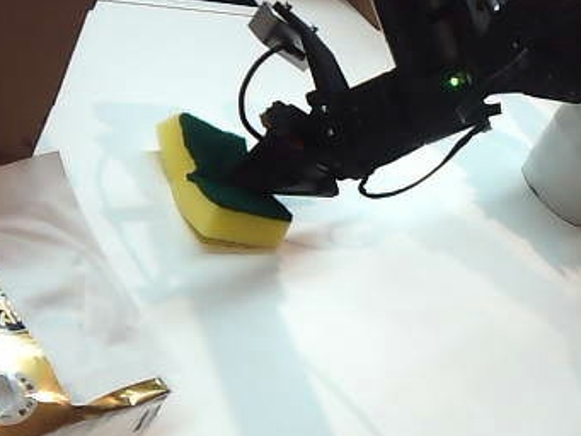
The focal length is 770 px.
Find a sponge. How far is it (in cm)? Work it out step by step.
Position in the image: (227, 213)
Edges: (175, 116), (255, 245)
Size in the image = √((255 - 175)² + (245 - 116)²) = 152 px
Physical size ≈ 10.8 cm
Depth = focal length · physical size / size in the image = 770 · 10.8 / 152 = 54.7 cm
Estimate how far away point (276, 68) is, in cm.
76.2
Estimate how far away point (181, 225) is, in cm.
53.9
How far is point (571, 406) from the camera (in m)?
0.700
